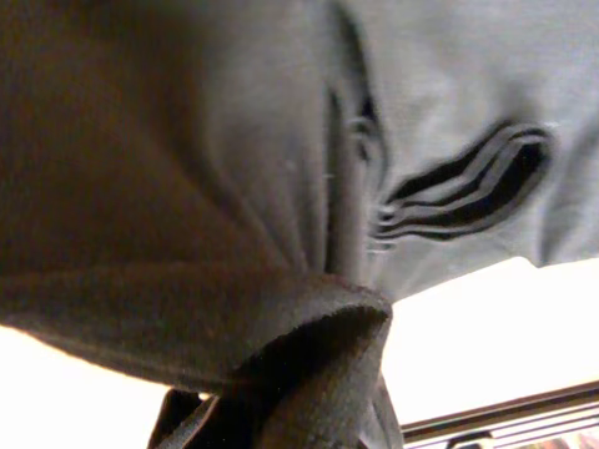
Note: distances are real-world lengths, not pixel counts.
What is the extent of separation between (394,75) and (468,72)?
3.7 centimetres

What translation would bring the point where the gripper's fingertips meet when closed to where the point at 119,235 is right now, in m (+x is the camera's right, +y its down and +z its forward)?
(-0.066, -0.030, 0.062)

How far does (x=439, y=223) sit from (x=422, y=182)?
0.03 meters

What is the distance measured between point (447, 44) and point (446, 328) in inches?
8.67

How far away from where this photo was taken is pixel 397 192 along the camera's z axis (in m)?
0.23

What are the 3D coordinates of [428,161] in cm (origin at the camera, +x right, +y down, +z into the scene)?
(6.9, -3.4, 22.1)

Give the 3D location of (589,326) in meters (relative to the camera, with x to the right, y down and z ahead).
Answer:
(0.249, 0.088, 0.355)

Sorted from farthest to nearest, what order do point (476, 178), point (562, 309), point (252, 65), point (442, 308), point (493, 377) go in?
1. point (493, 377)
2. point (562, 309)
3. point (442, 308)
4. point (476, 178)
5. point (252, 65)

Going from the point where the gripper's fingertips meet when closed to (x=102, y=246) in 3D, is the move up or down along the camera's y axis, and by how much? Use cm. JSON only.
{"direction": "up", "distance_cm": 2.6}

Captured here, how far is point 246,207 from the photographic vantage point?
0.19 metres

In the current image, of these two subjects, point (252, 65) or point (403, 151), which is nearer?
point (252, 65)

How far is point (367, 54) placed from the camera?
0.600ft

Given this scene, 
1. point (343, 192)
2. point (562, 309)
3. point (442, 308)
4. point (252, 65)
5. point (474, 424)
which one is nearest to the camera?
point (252, 65)

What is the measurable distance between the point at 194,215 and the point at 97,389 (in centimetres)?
20.7

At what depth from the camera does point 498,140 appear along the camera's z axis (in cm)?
22.2

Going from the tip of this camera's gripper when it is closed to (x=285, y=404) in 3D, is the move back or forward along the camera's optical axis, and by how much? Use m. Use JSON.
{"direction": "back", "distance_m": 0.025}

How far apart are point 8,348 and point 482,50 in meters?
0.33

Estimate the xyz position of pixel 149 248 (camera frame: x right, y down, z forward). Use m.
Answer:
(-0.059, 0.010, 0.157)

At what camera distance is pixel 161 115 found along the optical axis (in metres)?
0.18

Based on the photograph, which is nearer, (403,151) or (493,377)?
(403,151)

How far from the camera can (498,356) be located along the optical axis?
1.178 ft

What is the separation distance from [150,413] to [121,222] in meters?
0.23

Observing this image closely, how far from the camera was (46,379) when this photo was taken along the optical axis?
0.923 feet

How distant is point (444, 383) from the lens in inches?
14.53

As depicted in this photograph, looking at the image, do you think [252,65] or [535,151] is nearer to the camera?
[252,65]

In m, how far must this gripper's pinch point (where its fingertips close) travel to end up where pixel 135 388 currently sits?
0.26

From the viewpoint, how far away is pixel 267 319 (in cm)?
8.6
